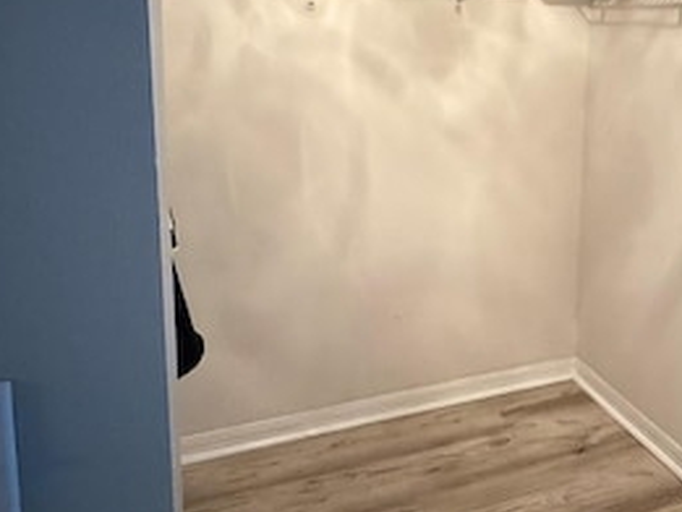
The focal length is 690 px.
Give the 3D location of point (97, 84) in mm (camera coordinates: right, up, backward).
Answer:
(-163, 126, -529)

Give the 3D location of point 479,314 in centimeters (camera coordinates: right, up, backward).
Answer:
(54, -21, -267)

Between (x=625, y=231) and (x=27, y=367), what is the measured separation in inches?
84.6

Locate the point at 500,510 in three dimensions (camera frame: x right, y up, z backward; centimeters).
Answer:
(50, -74, -217)

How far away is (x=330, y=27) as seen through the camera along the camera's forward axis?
7.34ft

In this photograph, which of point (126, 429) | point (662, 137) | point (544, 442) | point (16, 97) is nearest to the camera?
point (16, 97)

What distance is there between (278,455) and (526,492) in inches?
33.0

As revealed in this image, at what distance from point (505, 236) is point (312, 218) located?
73cm

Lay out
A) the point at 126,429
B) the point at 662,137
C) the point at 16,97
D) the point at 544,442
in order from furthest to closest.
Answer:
the point at 544,442 > the point at 662,137 > the point at 126,429 > the point at 16,97

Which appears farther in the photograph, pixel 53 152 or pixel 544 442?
pixel 544 442

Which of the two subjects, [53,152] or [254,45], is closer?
[53,152]

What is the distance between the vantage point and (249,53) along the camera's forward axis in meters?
2.22

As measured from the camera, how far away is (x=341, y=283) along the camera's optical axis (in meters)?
2.52

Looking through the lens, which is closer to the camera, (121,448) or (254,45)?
(121,448)

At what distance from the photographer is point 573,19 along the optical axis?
7.74 ft

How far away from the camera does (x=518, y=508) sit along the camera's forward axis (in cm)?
217

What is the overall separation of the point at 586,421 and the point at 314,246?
1168mm

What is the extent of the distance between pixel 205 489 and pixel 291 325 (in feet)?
1.75

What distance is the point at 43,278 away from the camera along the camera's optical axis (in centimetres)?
57

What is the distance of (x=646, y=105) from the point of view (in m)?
2.12

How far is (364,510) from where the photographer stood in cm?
226

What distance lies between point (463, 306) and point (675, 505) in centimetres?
96

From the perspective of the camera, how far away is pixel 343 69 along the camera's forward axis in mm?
2285
